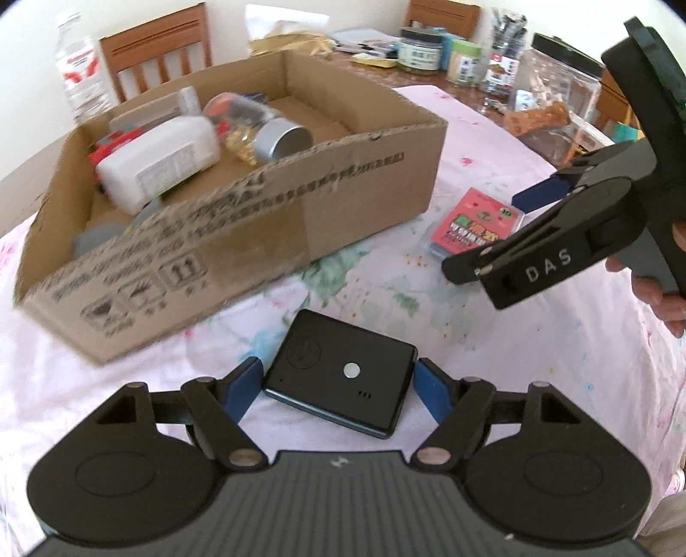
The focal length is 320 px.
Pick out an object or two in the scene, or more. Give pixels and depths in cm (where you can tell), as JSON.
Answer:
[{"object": "glass jar", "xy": [257, 133]}, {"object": "open cardboard box", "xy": [326, 206], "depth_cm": 16.0}, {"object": "white bottle", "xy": [158, 162], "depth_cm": 18.0}]

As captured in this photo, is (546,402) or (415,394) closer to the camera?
(546,402)

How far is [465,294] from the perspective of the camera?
186 mm

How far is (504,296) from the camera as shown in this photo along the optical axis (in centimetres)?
12.3

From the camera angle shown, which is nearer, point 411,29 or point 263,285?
point 263,285

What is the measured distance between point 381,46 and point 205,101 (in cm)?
41.2

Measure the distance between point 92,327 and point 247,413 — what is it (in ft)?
0.30

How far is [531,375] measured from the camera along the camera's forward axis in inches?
6.07

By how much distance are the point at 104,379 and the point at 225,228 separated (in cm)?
12.0

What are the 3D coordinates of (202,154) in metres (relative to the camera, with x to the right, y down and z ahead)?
(-0.101, -0.098, 0.207)

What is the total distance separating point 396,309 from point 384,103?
0.14 metres

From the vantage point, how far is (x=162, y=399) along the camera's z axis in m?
0.08

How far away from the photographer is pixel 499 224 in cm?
20.7

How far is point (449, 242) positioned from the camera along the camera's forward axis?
19.6 cm

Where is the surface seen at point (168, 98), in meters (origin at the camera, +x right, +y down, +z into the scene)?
(-0.163, -0.181, 0.234)

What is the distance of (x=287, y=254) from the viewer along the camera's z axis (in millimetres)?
172

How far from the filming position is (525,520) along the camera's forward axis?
0.04 metres

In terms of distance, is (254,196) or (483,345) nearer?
(254,196)
